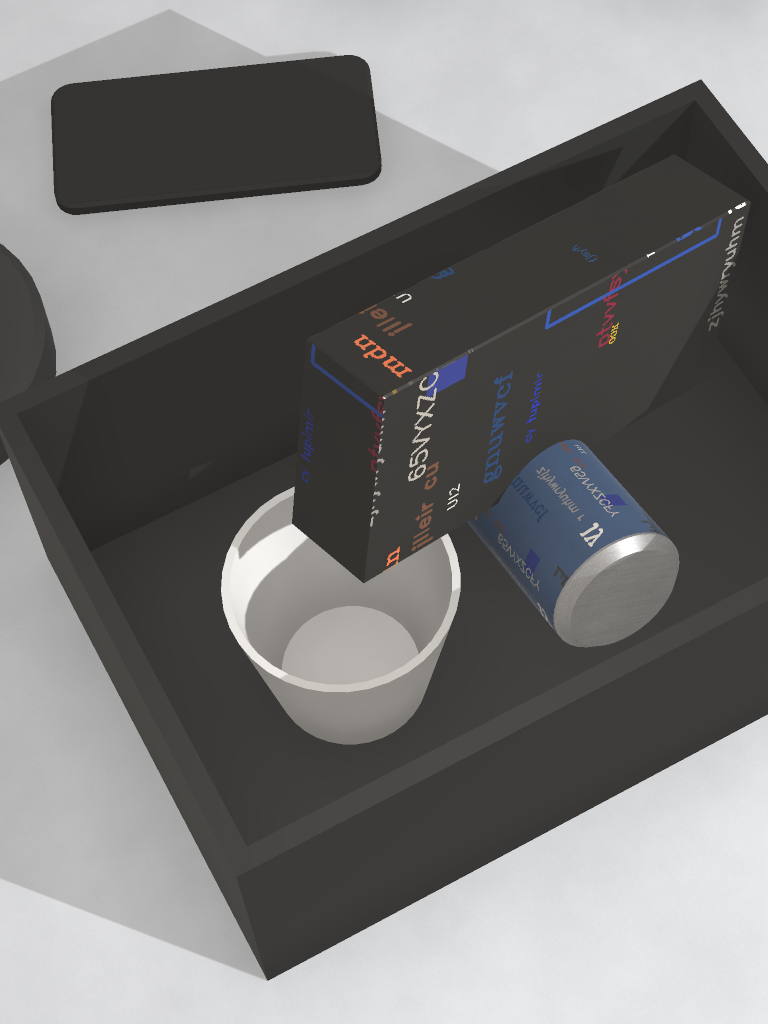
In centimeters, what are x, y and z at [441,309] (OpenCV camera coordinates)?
(2.0, -6.9, 72.4)

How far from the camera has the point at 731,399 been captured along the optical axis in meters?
0.892

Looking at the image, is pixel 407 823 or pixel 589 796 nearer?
pixel 407 823

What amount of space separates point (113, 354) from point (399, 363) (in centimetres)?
12.7

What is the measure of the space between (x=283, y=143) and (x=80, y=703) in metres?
0.277

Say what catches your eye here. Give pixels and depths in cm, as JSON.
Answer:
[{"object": "phone", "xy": [214, 135], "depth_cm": 96.0}]

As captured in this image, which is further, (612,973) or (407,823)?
(612,973)

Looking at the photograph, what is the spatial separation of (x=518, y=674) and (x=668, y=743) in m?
0.071

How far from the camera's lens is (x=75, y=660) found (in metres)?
0.849

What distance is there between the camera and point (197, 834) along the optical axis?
775mm

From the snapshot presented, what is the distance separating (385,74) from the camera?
983mm

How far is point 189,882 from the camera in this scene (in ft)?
2.638

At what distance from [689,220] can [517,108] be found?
0.217 meters

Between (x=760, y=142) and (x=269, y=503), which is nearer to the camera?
(x=269, y=503)

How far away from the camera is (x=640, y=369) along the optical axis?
801mm

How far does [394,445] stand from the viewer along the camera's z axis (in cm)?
70.9

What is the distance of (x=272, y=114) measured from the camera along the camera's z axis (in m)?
0.964

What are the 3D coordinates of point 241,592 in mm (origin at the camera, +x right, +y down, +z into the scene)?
(-52, 30, 784)
